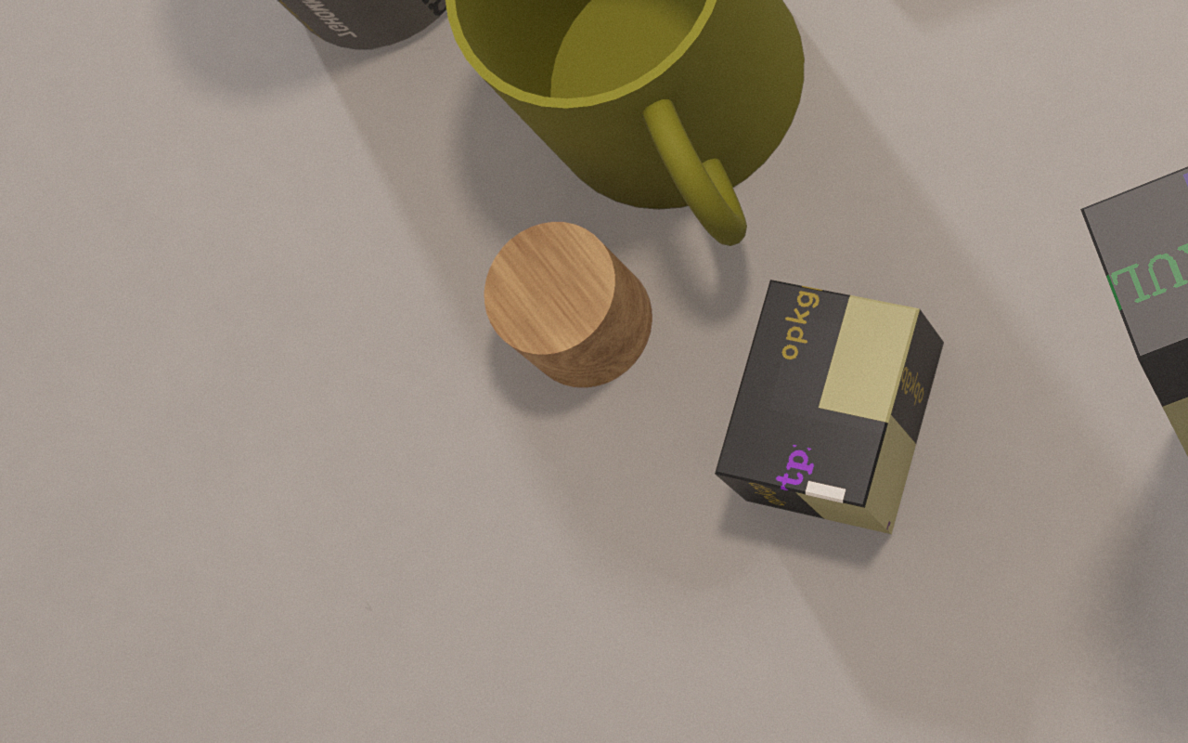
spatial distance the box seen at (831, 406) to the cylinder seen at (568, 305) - 9cm.
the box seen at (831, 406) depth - 83cm.
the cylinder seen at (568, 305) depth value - 87cm.
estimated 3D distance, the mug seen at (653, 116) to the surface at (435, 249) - 13cm.
